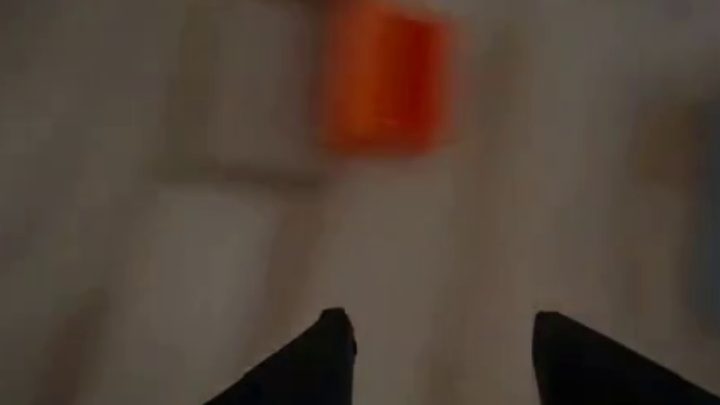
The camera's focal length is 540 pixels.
Measure how much further back pixel <450, 249> is relative to pixel <39, 127>.
6.3 cm.
